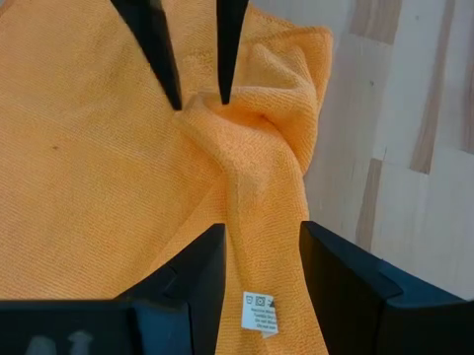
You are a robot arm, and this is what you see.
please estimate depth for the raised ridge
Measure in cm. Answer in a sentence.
I'd estimate 18.3 cm.
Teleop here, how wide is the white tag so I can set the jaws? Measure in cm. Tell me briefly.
roughly 2.1 cm
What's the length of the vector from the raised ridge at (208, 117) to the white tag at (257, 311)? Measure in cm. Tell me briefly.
roughly 12.0 cm
